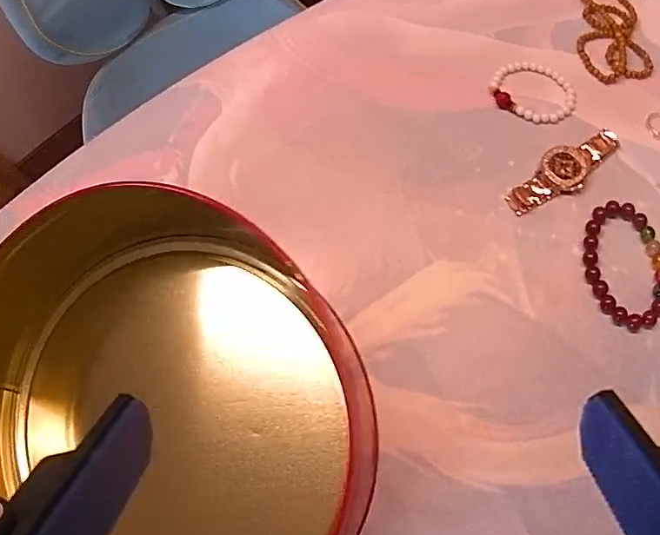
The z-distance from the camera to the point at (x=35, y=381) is 0.306 m.
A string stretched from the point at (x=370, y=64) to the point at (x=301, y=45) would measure 0.058 m.
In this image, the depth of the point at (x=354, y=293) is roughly 0.304 m.
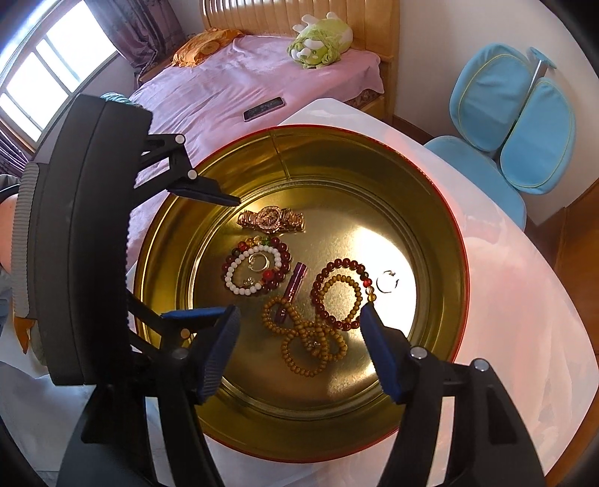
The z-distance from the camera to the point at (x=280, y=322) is 0.207 m.
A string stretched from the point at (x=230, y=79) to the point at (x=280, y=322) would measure 1.104 m.
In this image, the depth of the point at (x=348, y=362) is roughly 0.184 m.
